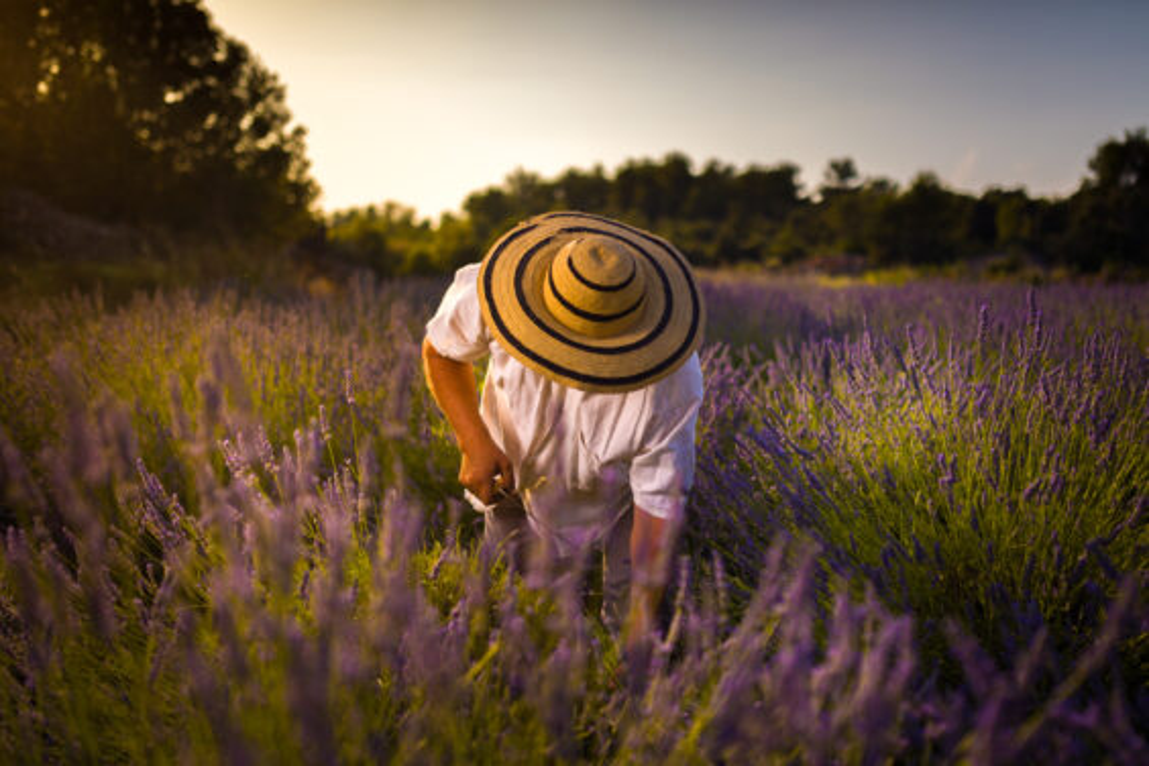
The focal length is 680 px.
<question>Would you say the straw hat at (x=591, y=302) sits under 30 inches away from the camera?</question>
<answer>no</answer>
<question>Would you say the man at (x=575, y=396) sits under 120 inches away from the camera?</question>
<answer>yes</answer>
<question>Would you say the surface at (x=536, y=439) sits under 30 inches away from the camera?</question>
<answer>no</answer>
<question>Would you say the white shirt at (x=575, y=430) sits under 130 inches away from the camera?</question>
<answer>yes</answer>
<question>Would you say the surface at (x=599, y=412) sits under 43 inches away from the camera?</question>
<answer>no</answer>
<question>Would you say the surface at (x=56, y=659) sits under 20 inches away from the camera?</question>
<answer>no</answer>
